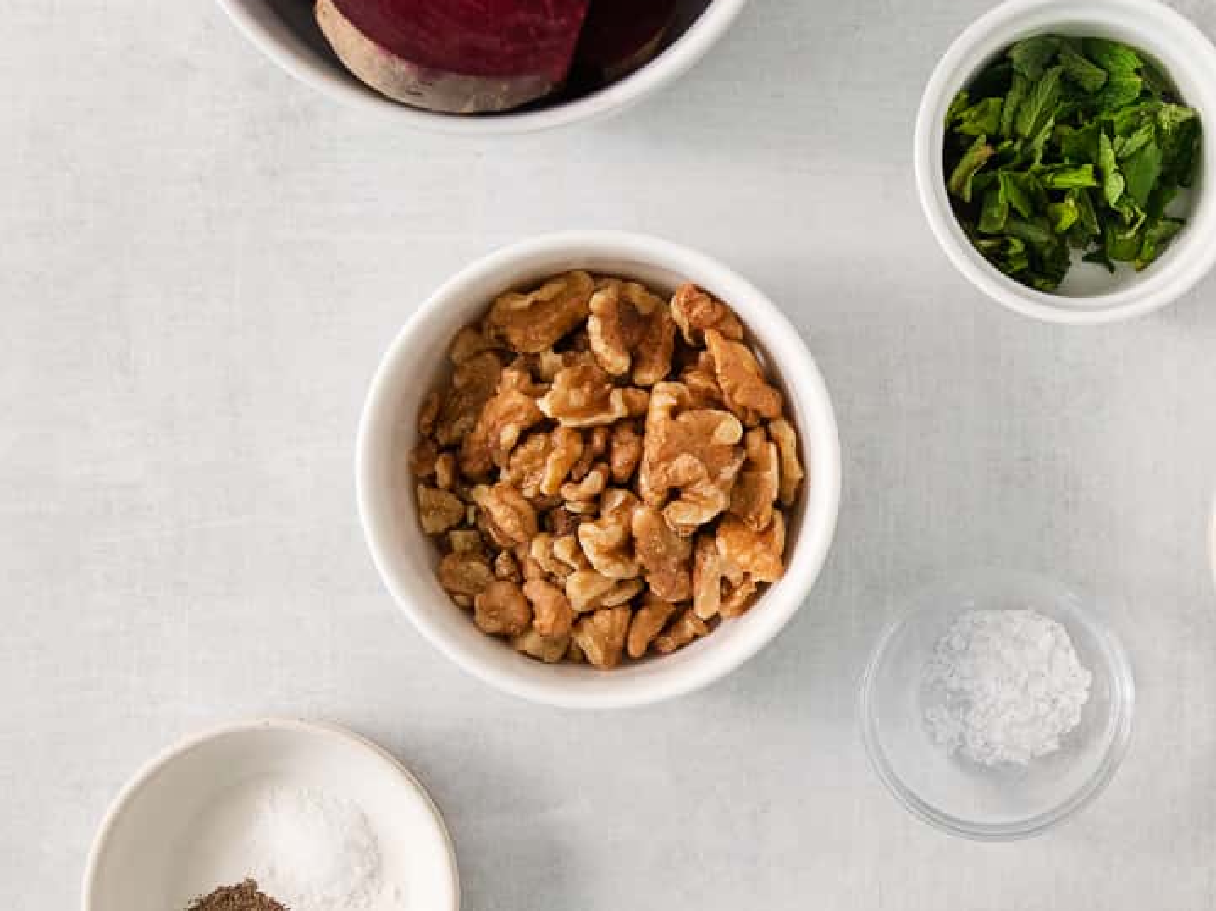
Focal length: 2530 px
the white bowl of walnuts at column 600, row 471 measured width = 0.085 m.
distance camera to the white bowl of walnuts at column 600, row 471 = 0.443 m.
